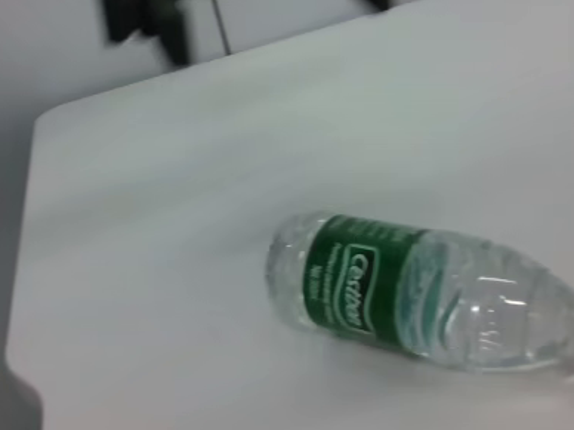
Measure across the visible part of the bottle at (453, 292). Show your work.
True size ≈ 6.0 cm
Opposite edges: (435, 362), (469, 236)
Size in pixels = √((469 − 435)² + (362 − 236)²) = 131 px
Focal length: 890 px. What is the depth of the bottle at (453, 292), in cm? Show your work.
Depth = focal length × true size ÷ size in pixels = 890 × 6.0 ÷ 131 = 40.8 cm
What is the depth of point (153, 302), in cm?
53.7
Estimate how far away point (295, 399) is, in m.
0.434
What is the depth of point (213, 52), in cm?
90.6
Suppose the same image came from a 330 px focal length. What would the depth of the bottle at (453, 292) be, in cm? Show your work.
Depth = focal length × true size ÷ size in pixels = 330 × 6.0 ÷ 131 = 15.1 cm
